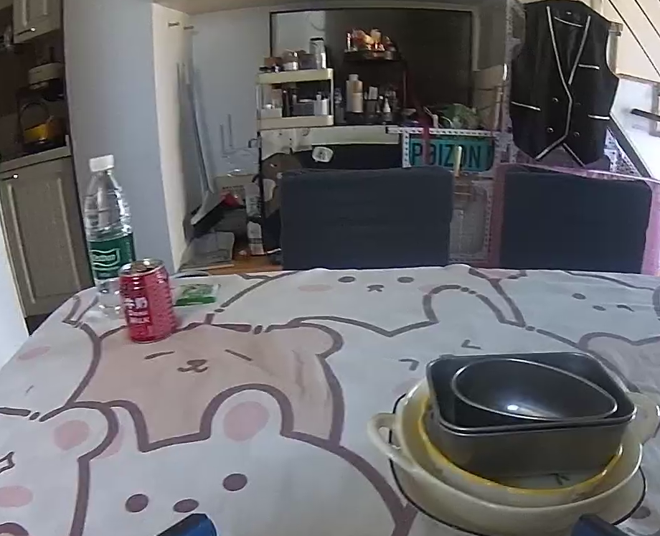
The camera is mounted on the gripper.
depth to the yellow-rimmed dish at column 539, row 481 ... 30.3cm.
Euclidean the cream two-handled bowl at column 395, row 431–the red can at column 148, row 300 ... 39.0cm.
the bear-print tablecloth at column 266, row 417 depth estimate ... 48.5cm.
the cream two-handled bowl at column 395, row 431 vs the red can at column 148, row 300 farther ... The red can.
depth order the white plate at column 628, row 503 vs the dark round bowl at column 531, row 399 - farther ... The dark round bowl.
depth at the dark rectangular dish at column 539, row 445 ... 30.2cm.
